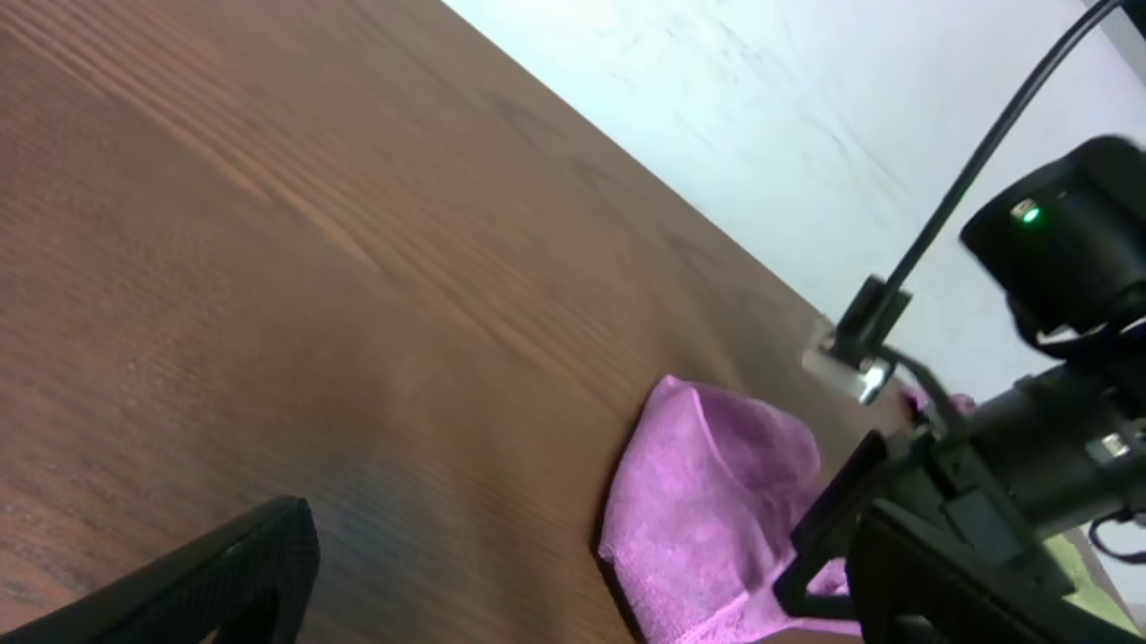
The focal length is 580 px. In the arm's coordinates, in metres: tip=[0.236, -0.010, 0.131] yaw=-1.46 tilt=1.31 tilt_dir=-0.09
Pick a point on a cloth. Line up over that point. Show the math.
Cloth: at (717, 492)
Spot straight below the gripper: below the image
Offset right in the image ≈ 0.179 m
Offset up in the image ≈ 0.113 m
Image right, in the arm's axes = (cos(yaw), sin(yaw)) = (cos(-1.46), sin(-1.46)) = (0.111, -0.994)
Image up, in the arm's axes = (-sin(yaw), cos(yaw)) = (0.994, 0.111)
Move = offset right × image right + offset up × image up = 0.179 × (0.111, -0.994) + 0.113 × (0.994, 0.111) = (0.132, -0.165) m
Target = tip + move = (0.236, -0.010) + (0.132, -0.165) = (0.368, -0.175) m
Distance to move = √(0.132² + (-0.165)²) = 0.211 m
Already lined up (within 0.02 m)? 0.211 ≥ 0.02, so no
